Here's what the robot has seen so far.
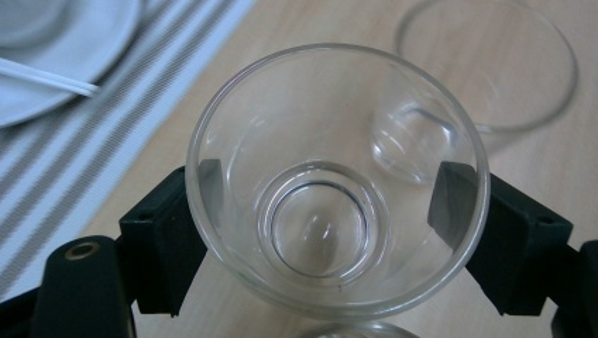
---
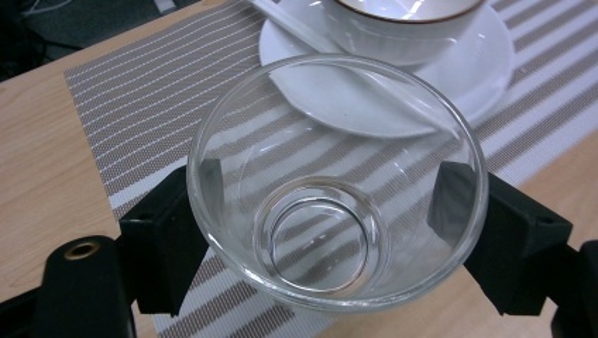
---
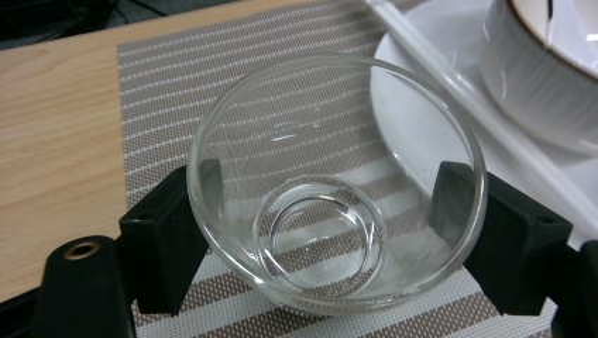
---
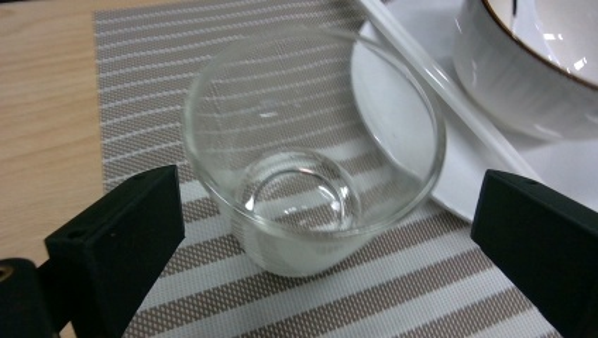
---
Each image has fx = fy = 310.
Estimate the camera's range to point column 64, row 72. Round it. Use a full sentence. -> Point column 64, row 72 appears at a camera distance of 19 centimetres.
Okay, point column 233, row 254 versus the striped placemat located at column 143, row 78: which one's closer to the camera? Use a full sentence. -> Of the striped placemat located at column 143, row 78 and point column 233, row 254, the one nearer the lens is point column 233, row 254.
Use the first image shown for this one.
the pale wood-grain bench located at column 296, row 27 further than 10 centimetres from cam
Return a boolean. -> True
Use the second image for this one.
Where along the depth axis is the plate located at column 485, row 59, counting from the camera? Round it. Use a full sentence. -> As far as I can tell, the plate located at column 485, row 59 is 24 centimetres from the camera.
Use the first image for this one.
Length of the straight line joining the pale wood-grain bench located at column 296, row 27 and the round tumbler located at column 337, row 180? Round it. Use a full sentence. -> Going straight from the pale wood-grain bench located at column 296, row 27 to the round tumbler located at column 337, row 180 covers 14 centimetres.
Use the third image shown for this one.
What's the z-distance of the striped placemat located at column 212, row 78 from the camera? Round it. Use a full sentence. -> The camera sees the striped placemat located at column 212, row 78 at a depth of 21 centimetres.
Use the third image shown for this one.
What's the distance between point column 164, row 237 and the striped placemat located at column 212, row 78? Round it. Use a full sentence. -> As the crow flies, point column 164, row 237 to the striped placemat located at column 212, row 78 is 16 centimetres.
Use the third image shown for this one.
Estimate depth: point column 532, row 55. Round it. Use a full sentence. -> Looking through the camera, point column 532, row 55 is about 12 centimetres away.
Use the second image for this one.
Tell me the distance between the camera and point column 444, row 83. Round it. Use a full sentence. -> The range from the camera to point column 444, row 83 is 24 centimetres.
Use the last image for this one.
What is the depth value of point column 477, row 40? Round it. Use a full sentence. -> The camera is separated from point column 477, row 40 by 15 centimetres.
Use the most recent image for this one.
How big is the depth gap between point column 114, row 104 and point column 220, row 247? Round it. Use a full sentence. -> Subtracting the depth of point column 220, row 247 from that of point column 114, row 104 gives 3 centimetres.
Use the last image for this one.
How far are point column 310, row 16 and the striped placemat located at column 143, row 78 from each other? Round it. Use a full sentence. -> A straight line from point column 310, row 16 to the striped placemat located at column 143, row 78 would be 13 centimetres long.
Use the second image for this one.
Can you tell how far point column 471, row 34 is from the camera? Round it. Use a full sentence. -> The camera is separated from point column 471, row 34 by 25 centimetres.
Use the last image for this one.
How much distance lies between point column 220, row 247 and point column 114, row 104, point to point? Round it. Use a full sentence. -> The distance separating point column 220, row 247 and point column 114, row 104 is roughly 11 centimetres.
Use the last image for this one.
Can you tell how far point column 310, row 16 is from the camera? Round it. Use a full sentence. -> In camera coordinates, point column 310, row 16 has a depth of 23 centimetres.
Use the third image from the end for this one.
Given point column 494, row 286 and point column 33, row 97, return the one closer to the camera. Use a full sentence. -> Checking point column 494, row 286 against point column 33, row 97, the one with less depth is point column 494, row 286.
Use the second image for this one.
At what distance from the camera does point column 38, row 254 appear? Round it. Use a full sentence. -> Point column 38, row 254 has a depth from the camera of 20 centimetres.
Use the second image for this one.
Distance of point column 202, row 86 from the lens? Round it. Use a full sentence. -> The distance between the lens and point column 202, row 86 is 26 centimetres.
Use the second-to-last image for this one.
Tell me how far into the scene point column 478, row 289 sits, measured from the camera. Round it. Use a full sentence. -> Relative to the camera, point column 478, row 289 sits at a depth of 14 centimetres.
